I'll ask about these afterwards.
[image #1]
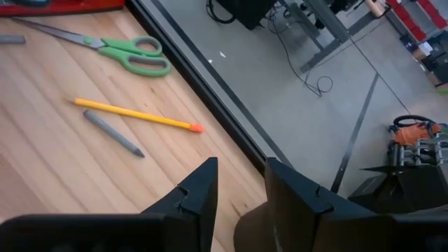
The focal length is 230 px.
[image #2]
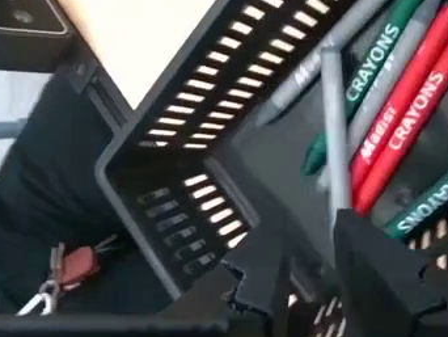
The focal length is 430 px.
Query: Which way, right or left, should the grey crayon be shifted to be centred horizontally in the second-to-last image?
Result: Right.
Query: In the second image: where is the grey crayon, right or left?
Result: Right.
